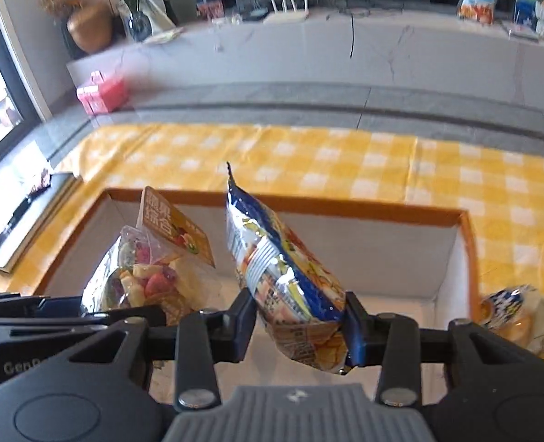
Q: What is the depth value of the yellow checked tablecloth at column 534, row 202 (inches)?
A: Around 11.7 inches.
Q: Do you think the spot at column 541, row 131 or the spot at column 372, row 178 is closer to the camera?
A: The spot at column 372, row 178, I think.
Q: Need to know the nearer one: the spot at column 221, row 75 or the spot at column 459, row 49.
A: The closer one is the spot at column 459, row 49.
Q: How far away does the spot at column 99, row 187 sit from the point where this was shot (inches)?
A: Close to 18.2 inches.
